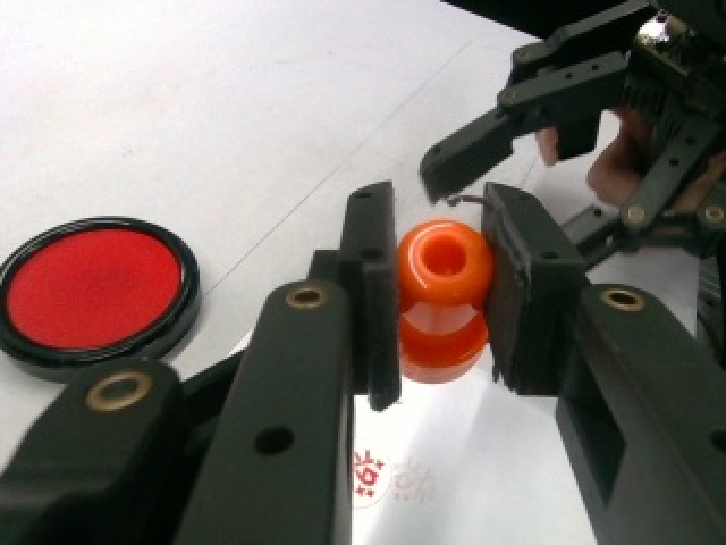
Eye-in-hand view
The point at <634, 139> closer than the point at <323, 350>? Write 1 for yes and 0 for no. 0
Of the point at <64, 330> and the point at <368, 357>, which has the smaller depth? The point at <368, 357> is nearer.
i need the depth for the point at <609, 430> About 7.2 cm from the camera.
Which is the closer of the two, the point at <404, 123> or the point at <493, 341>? Closer: the point at <493, 341>
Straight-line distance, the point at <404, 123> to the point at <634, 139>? Just about 13.9 cm.
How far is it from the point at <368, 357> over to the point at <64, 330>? The distance is about 13.6 cm.
